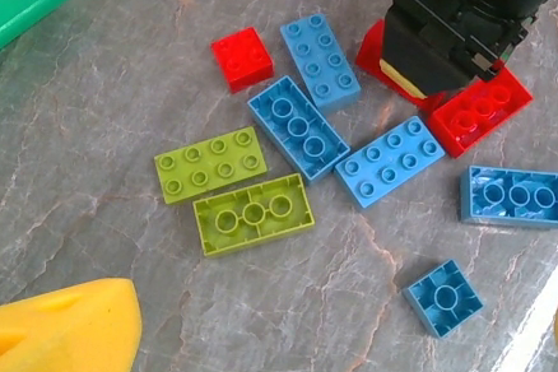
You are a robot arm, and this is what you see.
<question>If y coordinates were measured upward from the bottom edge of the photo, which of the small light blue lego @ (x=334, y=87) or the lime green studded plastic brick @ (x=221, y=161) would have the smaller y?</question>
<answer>the lime green studded plastic brick</answer>
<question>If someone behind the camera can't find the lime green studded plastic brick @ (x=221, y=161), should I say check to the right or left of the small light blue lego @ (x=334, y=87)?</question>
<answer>left</answer>
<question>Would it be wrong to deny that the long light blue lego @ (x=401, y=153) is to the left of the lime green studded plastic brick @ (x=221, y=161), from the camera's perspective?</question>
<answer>no</answer>
